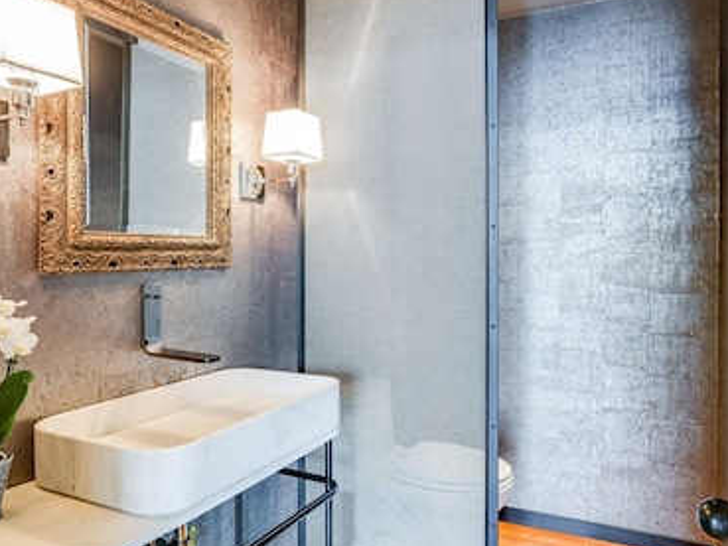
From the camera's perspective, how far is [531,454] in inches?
102

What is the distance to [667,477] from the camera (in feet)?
7.50

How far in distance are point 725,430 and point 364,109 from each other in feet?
6.36

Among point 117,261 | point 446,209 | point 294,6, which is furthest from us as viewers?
point 294,6

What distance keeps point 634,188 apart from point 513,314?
0.83 metres

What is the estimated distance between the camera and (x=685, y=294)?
7.36ft

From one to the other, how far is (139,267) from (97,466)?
0.59 metres

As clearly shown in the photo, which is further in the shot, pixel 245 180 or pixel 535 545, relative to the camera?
pixel 535 545

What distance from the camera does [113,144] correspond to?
146 cm

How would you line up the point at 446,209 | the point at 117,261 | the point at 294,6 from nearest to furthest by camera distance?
the point at 117,261 → the point at 446,209 → the point at 294,6

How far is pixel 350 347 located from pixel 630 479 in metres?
1.54

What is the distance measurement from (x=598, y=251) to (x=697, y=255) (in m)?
0.42

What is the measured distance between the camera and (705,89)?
2.22 metres

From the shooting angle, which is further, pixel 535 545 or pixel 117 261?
pixel 535 545

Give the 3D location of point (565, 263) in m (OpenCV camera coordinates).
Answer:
(1.00, -0.05, 2.50)

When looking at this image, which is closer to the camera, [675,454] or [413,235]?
[413,235]

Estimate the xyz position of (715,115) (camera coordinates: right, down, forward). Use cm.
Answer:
(156, -70, 220)

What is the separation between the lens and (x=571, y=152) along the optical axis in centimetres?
248

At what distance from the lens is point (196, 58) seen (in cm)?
168

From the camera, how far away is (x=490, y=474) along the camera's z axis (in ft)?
5.44

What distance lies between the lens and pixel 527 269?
259 cm

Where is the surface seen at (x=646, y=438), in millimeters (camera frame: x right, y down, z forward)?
(1322, 773, 2327)

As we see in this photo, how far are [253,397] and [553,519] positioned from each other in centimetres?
175
